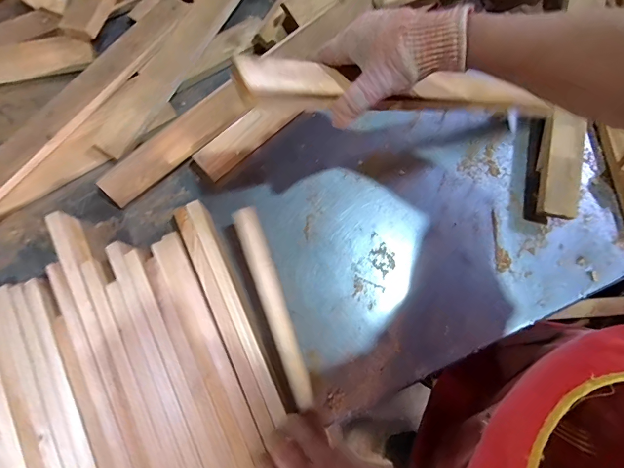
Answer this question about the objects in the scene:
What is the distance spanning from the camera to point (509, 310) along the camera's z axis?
1.830ft

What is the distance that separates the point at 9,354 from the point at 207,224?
0.989 ft

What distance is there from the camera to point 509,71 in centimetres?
35.1

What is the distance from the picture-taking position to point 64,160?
584mm

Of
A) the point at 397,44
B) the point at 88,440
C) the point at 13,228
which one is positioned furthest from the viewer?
the point at 13,228

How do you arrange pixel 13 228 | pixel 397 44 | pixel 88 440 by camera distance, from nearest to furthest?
1. pixel 397 44
2. pixel 88 440
3. pixel 13 228

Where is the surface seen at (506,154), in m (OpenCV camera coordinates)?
(0.324, -0.132, 0.622)

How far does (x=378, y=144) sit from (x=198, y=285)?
35.5 centimetres

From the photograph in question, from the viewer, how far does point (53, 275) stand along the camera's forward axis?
51.1 cm

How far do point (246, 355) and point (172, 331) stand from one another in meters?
0.103

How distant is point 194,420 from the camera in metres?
0.474

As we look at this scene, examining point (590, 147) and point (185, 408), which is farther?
point (590, 147)

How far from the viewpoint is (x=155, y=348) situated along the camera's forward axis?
1.608 ft

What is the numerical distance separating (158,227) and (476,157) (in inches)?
20.64

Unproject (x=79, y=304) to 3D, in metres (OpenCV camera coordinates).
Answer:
(-0.312, 0.094, 0.503)

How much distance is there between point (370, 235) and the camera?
58.1 cm

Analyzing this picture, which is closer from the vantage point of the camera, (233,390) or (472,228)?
(233,390)

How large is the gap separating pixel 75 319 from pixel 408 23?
20.96 inches

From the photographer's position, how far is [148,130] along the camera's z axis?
597 millimetres

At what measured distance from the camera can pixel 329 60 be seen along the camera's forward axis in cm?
39.2

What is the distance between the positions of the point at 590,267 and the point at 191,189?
24.88 inches

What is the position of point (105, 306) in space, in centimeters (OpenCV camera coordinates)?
(-27.7, 9.7, 50.2)

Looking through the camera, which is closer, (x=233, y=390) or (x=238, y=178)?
(x=233, y=390)
